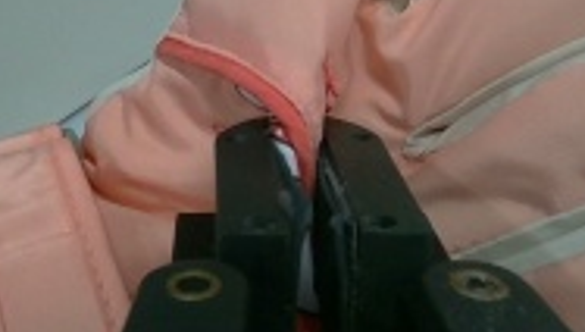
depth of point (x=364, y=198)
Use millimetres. Approx. 84 millimetres.
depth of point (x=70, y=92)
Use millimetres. Approx. 272 millimetres.
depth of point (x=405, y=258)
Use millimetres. Approx. 77 millimetres.
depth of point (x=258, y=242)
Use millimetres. Approx. 77 millimetres.
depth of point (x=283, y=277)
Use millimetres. Approx. 78 millimetres.
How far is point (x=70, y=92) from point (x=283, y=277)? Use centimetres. Approx. 21.8 centimetres.
